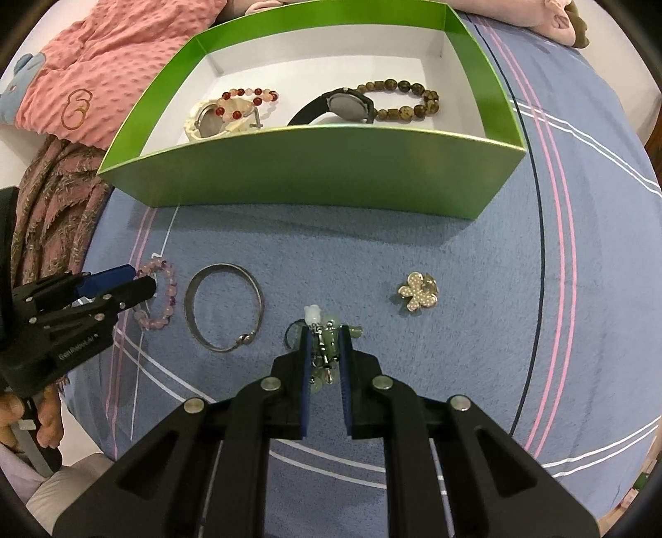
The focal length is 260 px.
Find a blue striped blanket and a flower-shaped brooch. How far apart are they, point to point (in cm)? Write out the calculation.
Blue striped blanket: pixel (372, 248), depth ≈ 15.0 cm
Flower-shaped brooch: pixel (418, 292), depth ≈ 12.7 cm
Offset across the image ≈ 3.2 cm
Depth offset = 15.0 − 12.7 = 2.3 cm
Straight-line distance = √(offset across the image² + depth offset²) = √(3.2² + 2.3²) = 3.9 cm
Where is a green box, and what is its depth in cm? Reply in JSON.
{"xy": [315, 174], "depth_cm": 12.6}
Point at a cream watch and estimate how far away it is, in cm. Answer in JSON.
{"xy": [211, 120], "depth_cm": 17.1}
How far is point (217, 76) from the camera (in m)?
0.23
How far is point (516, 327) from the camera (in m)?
0.12
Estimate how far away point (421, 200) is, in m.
0.13
